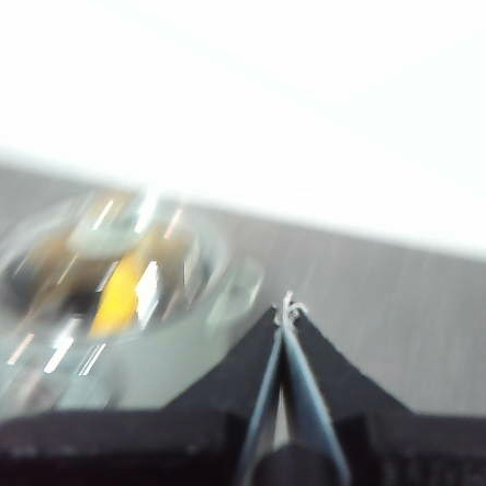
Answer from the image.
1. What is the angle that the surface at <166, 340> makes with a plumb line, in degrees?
Approx. 6°
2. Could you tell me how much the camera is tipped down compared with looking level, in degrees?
Approx. 31°
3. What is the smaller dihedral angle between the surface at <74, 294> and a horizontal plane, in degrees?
Approx. 50°
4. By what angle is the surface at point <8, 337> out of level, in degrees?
Approx. 68°
